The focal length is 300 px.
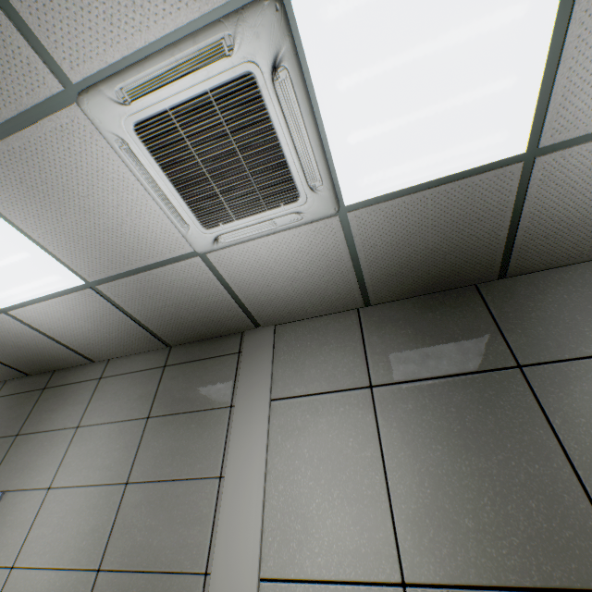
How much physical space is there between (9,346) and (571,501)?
4.56 metres

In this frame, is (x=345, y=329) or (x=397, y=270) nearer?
(x=397, y=270)

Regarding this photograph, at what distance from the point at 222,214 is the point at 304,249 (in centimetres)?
59

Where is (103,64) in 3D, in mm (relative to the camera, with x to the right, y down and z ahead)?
(-821, -987, 1261)

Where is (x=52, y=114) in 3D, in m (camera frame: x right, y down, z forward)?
(-1.17, -0.87, 1.42)

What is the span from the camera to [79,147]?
152 cm

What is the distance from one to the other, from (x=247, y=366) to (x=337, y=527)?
1.28 metres

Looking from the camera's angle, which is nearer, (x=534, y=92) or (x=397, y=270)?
(x=534, y=92)

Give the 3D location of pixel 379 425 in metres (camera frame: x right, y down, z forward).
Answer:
(0.54, 0.84, 1.91)

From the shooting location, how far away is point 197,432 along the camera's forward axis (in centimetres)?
232

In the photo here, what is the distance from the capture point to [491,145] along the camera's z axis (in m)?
1.50

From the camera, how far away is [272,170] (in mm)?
1551

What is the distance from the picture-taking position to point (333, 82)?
1.30 m

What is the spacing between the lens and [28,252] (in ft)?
6.78

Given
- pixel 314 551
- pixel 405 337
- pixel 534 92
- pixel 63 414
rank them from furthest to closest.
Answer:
pixel 63 414, pixel 405 337, pixel 314 551, pixel 534 92

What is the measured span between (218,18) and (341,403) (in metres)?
2.15

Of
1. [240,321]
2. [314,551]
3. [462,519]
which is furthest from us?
[240,321]

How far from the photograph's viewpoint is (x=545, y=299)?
205cm

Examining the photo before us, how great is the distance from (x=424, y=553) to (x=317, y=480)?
635mm

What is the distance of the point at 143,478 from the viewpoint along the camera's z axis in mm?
2230

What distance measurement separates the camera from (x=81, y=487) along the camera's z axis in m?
2.36

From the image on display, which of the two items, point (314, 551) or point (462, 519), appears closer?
point (462, 519)

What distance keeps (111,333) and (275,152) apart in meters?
2.40
